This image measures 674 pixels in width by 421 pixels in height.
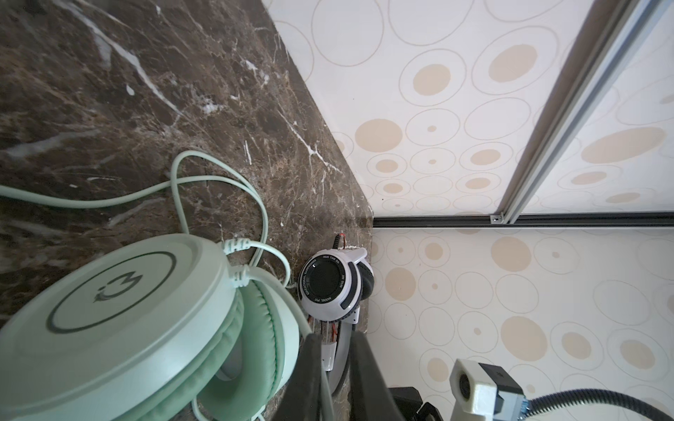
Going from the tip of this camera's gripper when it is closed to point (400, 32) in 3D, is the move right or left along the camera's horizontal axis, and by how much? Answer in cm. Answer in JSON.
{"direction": "right", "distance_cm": 9.6}

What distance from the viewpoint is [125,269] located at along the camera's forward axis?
0.13 metres

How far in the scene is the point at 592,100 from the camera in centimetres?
34.4

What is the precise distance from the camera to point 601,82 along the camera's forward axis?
320mm

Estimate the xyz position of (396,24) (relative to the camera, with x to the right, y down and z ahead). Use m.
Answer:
(0.086, -0.242, 0.326)

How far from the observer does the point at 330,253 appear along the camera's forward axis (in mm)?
358

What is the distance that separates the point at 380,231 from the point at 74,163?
85.9cm

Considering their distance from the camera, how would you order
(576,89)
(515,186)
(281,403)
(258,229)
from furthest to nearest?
(515,186) > (576,89) > (258,229) > (281,403)

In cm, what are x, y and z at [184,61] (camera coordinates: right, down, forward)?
(-13.2, -12.3, 20.8)

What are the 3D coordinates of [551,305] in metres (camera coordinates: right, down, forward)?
(0.611, 0.248, 0.661)

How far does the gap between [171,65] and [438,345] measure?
33.77 inches

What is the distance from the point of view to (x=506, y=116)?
0.43 metres

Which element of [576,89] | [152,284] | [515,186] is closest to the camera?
[152,284]

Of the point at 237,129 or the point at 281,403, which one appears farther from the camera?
the point at 237,129

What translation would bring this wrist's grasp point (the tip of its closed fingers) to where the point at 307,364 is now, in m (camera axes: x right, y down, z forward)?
(-0.007, -0.007, -0.022)

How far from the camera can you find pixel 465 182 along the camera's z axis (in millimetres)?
639

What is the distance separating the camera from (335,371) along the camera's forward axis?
0.07 m

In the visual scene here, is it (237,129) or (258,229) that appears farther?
(258,229)

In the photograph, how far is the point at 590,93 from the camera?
1.102ft

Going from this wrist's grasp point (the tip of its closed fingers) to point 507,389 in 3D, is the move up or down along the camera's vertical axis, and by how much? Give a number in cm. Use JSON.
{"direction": "down", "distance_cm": 8.9}

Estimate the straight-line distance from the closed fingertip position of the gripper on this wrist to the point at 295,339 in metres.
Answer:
0.08

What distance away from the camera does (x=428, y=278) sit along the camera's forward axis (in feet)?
2.63

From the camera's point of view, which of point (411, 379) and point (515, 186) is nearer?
point (515, 186)

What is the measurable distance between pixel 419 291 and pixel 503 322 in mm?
239

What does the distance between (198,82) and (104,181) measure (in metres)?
0.12

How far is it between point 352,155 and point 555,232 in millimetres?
670

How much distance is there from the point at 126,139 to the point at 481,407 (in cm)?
33.8
